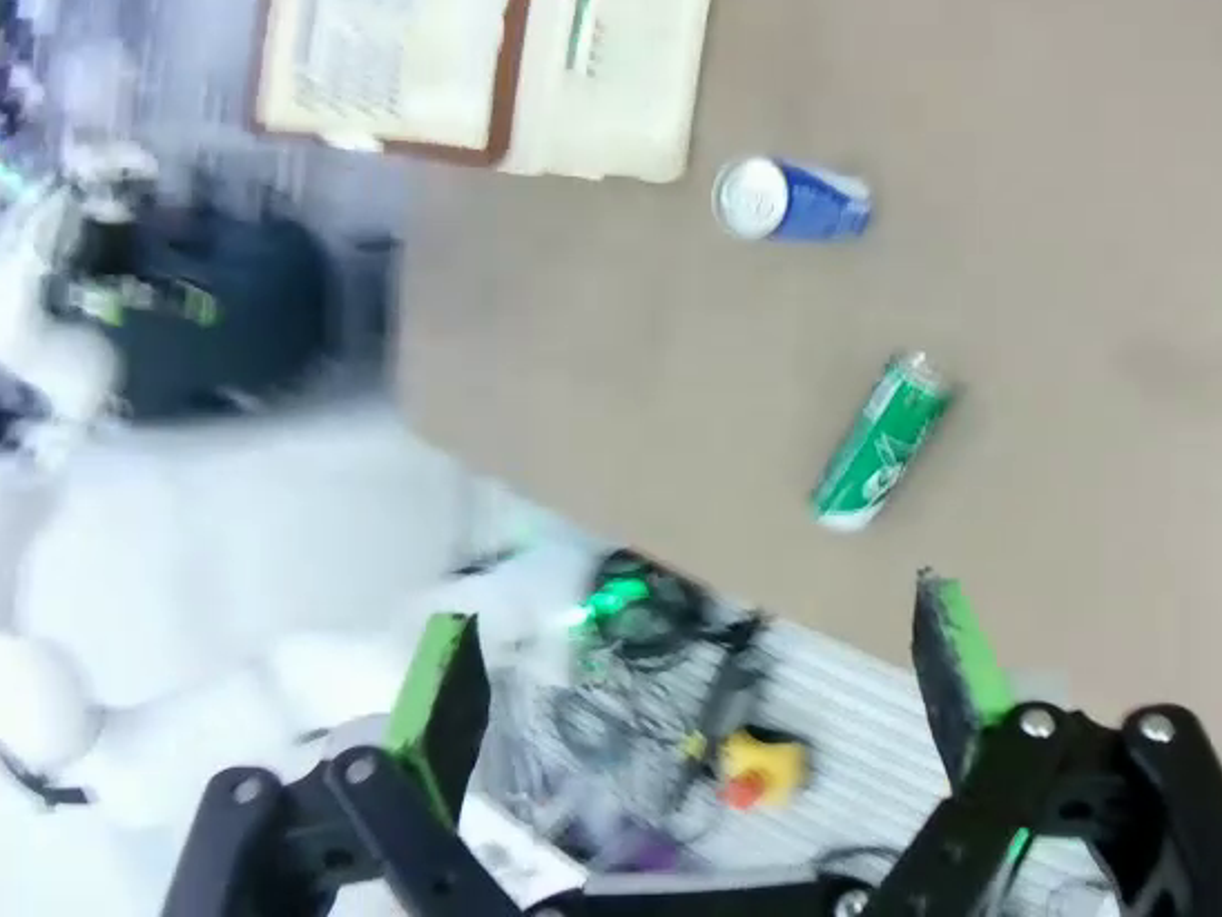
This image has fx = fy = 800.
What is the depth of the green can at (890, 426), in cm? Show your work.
Physical size: about 14.0 cm
Edge pixels: (825, 525), (931, 365)
Apparent size = sqrt((931 - 825)^2 + (525 - 365)^2) = 192 px
Distance from the camera = focal length * physical size / apparent size = 800 * 14.0 / 192 = 58.3 cm
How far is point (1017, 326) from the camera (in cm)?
52.7
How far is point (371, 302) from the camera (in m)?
2.041
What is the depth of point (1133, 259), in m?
0.472
